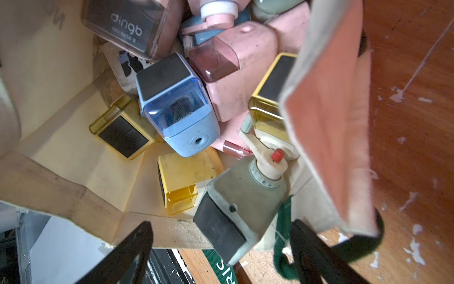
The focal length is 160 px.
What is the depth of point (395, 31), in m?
0.177
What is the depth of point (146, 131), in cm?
18.7
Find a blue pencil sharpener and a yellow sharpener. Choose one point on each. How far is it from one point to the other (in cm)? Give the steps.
Blue pencil sharpener: at (175, 104), depth ≈ 12.9 cm
Yellow sharpener: at (122, 128), depth ≈ 17.8 cm
Offset across the image ≈ 7.6 cm
Depth offset = 17.8 − 12.9 = 4.9 cm
Straight-line distance = √(offset across the image² + depth offset²) = √(7.6² + 4.9²) = 9.0 cm
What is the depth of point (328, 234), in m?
0.180
